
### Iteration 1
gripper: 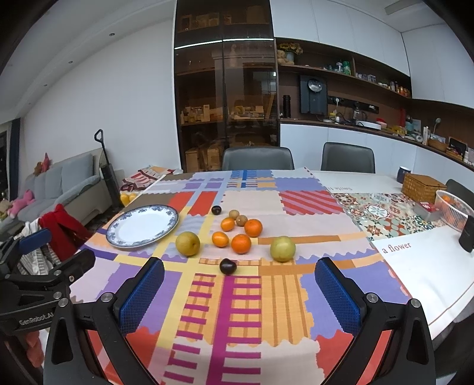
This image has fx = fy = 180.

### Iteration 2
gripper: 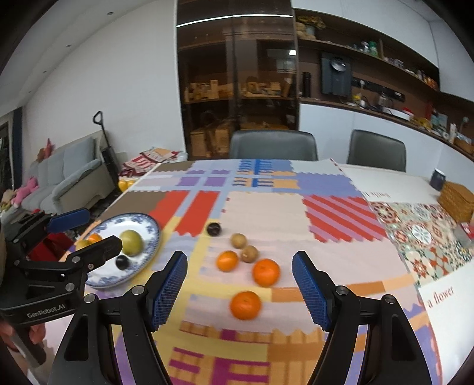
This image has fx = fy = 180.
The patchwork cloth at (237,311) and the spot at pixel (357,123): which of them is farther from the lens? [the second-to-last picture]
The spot at pixel (357,123)
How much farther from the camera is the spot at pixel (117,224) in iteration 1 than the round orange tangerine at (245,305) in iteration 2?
25.2 centimetres
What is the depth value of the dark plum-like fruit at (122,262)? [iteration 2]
25.3 centimetres
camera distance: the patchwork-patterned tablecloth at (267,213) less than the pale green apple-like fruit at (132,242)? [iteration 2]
No
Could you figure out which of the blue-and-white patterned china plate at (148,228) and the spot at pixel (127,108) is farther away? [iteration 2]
The spot at pixel (127,108)
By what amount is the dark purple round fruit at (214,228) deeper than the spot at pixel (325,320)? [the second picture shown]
27.1 centimetres
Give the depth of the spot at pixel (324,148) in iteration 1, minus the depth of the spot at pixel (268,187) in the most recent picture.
49.2 centimetres
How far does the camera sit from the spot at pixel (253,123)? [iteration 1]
139.1 centimetres
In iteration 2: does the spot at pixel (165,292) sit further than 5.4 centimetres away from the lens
Yes
